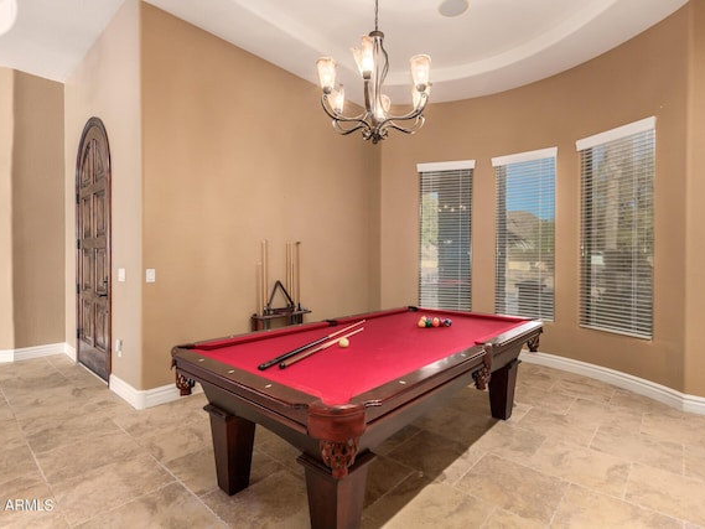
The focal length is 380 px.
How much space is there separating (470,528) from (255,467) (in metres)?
1.25

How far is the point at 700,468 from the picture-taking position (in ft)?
7.29

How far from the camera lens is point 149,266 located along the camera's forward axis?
318 cm

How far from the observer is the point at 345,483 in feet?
4.56

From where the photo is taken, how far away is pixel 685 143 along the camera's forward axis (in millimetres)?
3075

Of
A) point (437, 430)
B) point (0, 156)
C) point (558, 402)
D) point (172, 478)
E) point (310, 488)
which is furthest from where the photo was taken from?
point (0, 156)

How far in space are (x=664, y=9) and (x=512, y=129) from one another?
66.6 inches

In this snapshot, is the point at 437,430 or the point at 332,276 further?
the point at 332,276

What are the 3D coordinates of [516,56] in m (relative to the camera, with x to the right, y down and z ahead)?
(1.77, -2.25, 4.04)

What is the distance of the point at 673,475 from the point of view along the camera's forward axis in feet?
7.08

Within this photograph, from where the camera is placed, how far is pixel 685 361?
3.08 m

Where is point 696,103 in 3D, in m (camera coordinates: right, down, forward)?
(2.83, -1.32, 3.02)

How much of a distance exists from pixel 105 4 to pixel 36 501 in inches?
146

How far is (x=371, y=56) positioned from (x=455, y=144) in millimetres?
2694

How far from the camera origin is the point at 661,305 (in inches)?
131

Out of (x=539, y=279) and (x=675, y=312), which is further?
(x=539, y=279)

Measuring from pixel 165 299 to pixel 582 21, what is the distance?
14.7 ft

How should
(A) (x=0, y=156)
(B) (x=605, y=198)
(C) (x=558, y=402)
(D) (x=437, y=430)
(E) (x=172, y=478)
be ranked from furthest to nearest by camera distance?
1. (A) (x=0, y=156)
2. (B) (x=605, y=198)
3. (C) (x=558, y=402)
4. (D) (x=437, y=430)
5. (E) (x=172, y=478)

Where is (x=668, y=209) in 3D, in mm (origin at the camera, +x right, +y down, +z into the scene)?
(2780, -479, 3245)

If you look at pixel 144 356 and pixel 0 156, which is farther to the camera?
pixel 0 156

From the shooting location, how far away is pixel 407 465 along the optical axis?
90.2 inches

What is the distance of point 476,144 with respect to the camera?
4.84 metres

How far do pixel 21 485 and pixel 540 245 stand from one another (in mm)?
4890
